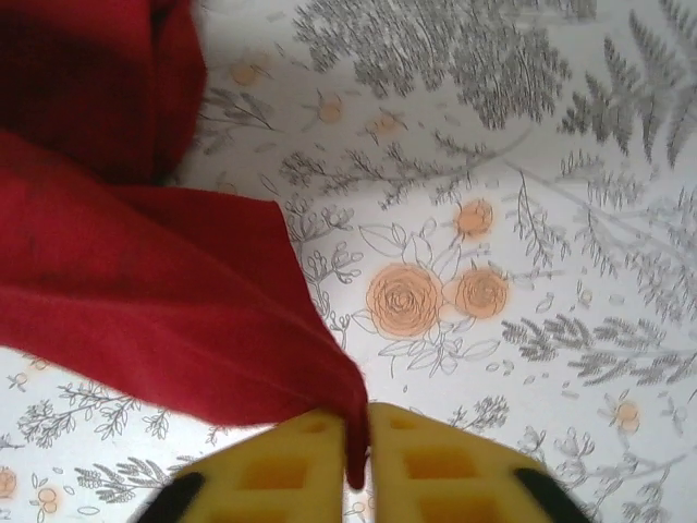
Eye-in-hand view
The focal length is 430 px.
Operator: Does the worktop seen at (523, 218) lie beyond 20 inches of the camera?
Robot: No.
Operator: Camera-to-point (579, 144) range?
Robot: 8.7 inches.
Operator: What distance separates point (356, 272) from the camera?
Robot: 8.7 inches.
Operator: Point (37, 393) is how far from the camera?
Robot: 8.7 inches.
Operator: Let me check the distance from point (659, 437) to the worktop seen at (523, 218).
Robot: 5.6 inches.
